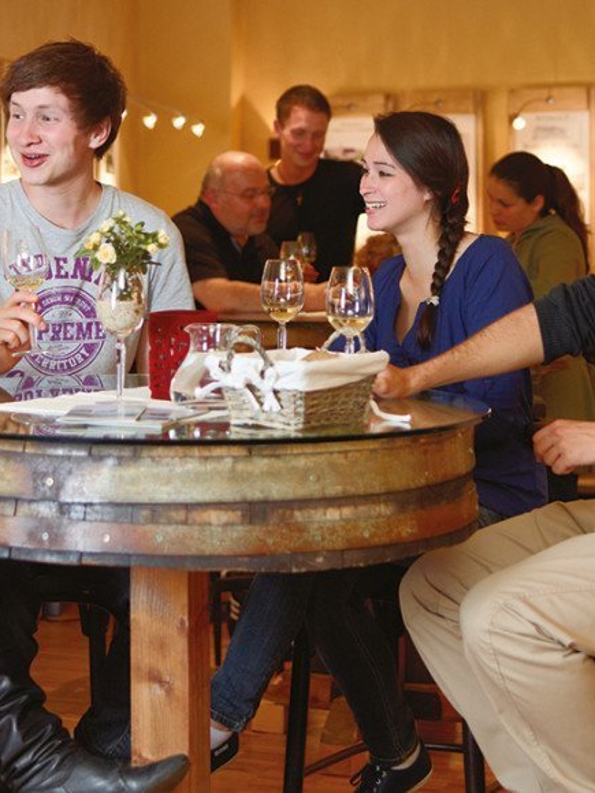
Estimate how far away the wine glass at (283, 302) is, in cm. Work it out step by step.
Opposite edges: (282, 257), (282, 348)
Real size ~ 15.3 cm
Size in the image = 348 - 257 = 91 px
Focal length ~ 2050 px
Distance = focal length * real size / size in the image = 2050 * 15.3 / 91 = 344.7 cm
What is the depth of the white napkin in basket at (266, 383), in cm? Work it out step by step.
Opposite edges: (170, 379), (382, 371)
Real size ~ 28.4 cm
Size in the image = sqrt((382 - 170)**2 + (379 - 371)**2) = 212 px
Distance = focal length * real size / size in the image = 2050 * 28.4 / 212 = 274.6 cm
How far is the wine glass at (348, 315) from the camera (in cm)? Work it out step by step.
Opposite edges: (351, 265), (348, 354)
Real size ~ 14.7 cm
Size in the image = sqrt((351 - 348)**2 + (354 - 265)**2) = 89 px
Distance = focal length * real size / size in the image = 2050 * 14.7 / 89 = 338.6 cm
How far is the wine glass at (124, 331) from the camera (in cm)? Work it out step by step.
Opposite edges: (118, 268), (126, 398)
Real size ~ 20.6 cm
Size in the image = sqrt((126 - 118)**2 + (398 - 268)**2) = 130 px
Distance = focal length * real size / size in the image = 2050 * 20.6 / 130 = 324.8 cm
